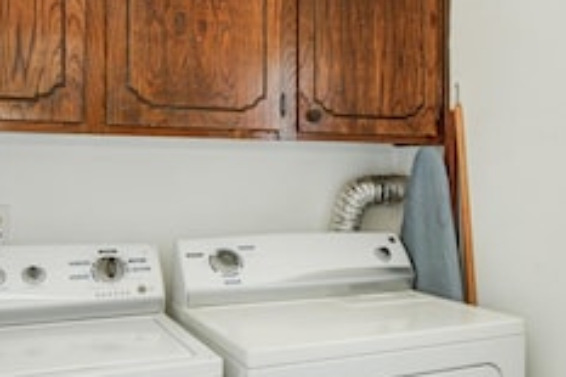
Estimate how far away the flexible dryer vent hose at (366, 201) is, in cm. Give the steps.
Edge pixels: (328, 225), (408, 176)
Real size ≈ 32.4 cm
Apparent size = √((408 - 328)² + (225 - 176)²) = 94 px
Focal length ≈ 660 px
Depth = focal length · real size / apparent size = 660 · 32.4 / 94 = 227.5 cm
